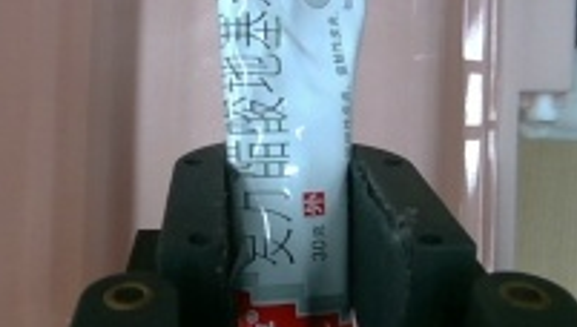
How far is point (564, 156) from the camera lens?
226 mm

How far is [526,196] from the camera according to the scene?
0.229 meters

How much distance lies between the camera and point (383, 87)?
238 mm

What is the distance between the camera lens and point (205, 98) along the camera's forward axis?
25.2 centimetres

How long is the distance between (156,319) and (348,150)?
0.039 m

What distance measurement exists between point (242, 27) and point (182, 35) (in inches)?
6.99

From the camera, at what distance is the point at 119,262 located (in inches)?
10.25

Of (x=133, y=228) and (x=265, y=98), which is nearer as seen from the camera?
(x=265, y=98)

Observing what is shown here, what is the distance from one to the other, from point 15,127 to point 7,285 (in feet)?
0.185

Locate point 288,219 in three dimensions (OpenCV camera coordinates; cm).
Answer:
(0.0, 0.8, 8.5)

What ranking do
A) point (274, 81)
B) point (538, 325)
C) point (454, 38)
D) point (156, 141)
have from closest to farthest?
1. point (538, 325)
2. point (274, 81)
3. point (454, 38)
4. point (156, 141)

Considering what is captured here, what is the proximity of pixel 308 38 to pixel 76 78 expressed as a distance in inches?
7.57

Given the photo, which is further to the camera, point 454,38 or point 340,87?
point 454,38

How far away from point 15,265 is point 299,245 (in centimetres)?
16.8

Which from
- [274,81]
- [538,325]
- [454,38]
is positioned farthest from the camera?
[454,38]

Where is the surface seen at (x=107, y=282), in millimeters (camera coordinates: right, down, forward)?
(-20, 13, 68)

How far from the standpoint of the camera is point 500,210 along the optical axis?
0.107 metres

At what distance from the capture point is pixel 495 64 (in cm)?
11.1

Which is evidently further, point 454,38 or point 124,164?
point 124,164

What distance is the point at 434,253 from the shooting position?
0.232 feet

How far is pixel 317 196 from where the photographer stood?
0.281ft

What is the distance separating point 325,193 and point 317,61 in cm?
1.8

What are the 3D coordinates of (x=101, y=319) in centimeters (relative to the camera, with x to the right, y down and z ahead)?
(-1.9, 1.6, 6.2)
